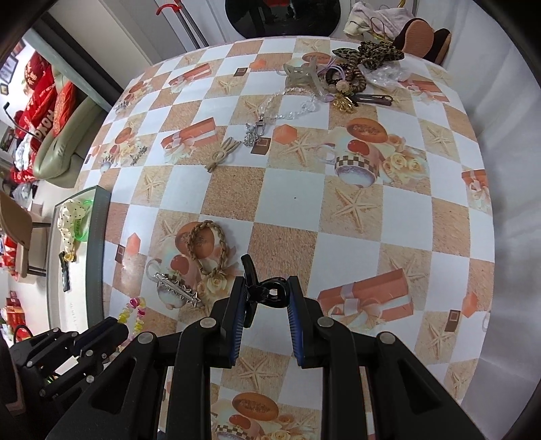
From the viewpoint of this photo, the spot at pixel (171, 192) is 0.25 m away.
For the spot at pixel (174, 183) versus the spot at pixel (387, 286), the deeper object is the spot at pixel (174, 183).
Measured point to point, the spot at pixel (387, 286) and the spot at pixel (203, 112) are 0.34 m apart.
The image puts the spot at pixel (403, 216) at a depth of 0.19 m.
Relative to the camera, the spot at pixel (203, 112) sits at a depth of 0.27 m.
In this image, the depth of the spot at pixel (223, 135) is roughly 0.25 m.
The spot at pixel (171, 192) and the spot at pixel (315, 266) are 0.20 m apart.
